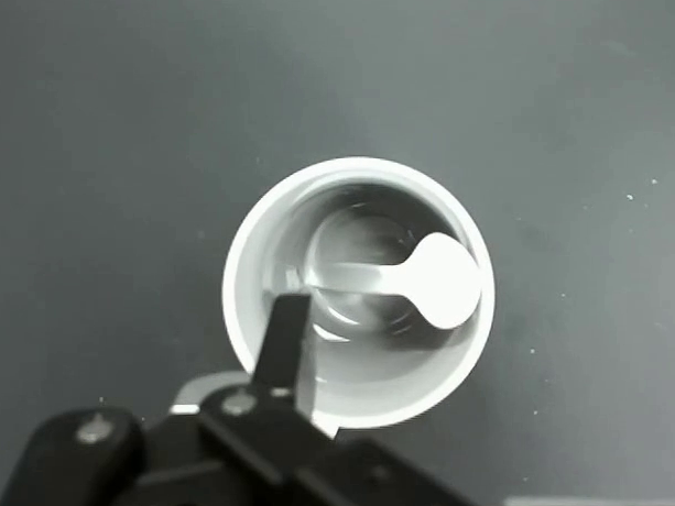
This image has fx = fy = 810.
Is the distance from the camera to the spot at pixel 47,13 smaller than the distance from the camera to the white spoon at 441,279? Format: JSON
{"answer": false}
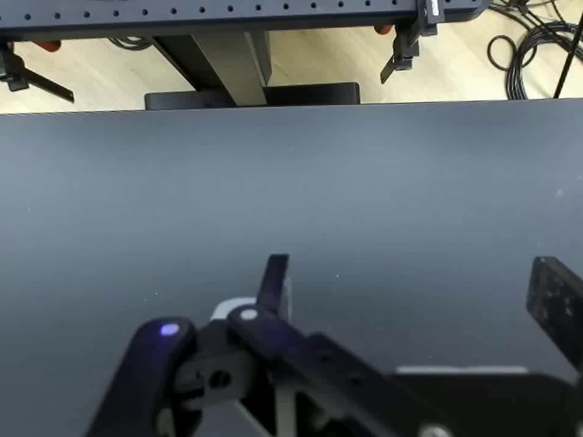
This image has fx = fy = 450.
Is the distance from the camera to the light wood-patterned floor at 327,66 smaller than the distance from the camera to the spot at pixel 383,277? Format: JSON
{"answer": false}
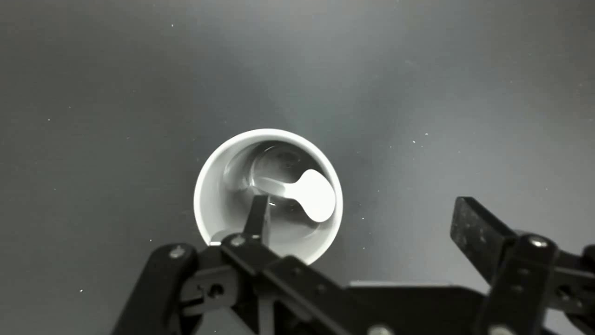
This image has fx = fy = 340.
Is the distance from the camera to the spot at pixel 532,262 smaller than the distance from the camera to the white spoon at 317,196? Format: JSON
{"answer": true}
